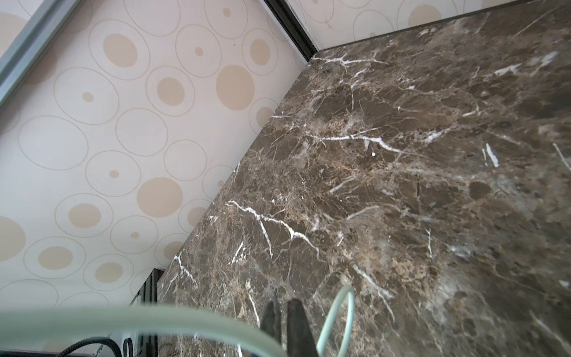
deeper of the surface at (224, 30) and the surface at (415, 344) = The surface at (224, 30).
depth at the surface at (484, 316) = 15.9cm.
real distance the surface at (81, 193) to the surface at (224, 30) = 48.6cm.
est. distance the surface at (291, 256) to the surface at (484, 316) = 20.2cm.
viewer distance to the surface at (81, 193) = 50.4cm.
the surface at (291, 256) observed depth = 30.9cm.
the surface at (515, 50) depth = 24.1cm.
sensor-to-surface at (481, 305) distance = 16.3cm.
